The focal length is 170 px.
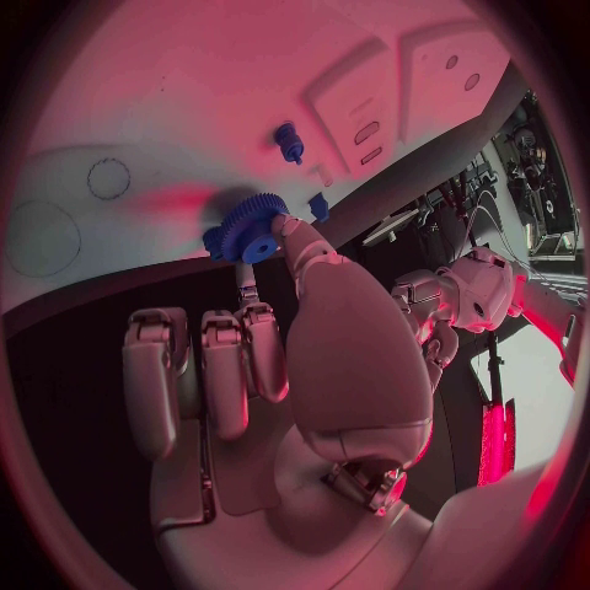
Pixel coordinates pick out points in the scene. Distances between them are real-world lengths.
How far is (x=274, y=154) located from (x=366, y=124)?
70 mm

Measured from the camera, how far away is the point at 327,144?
10.7 centimetres

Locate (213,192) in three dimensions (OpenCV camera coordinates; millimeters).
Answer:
(-54, -57, 101)

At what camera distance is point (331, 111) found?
7.2 centimetres

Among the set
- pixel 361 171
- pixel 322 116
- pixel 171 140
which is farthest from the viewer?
pixel 361 171

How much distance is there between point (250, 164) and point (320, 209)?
0.10 meters

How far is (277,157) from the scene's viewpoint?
0.10 m

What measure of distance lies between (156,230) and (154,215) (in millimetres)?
15

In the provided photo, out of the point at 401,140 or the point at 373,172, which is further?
the point at 373,172

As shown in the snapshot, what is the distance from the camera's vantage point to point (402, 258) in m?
2.02

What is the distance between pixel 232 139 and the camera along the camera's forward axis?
0.07 metres

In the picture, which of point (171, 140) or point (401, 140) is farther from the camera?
point (401, 140)

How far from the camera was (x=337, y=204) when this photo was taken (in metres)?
0.24

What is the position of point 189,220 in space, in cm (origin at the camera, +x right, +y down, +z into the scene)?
(-7.9, -4.6, 11.1)

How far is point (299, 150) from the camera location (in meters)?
0.09

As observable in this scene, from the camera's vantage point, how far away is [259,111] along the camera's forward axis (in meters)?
0.06

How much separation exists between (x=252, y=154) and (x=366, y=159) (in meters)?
0.11

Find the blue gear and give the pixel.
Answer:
(251, 229)
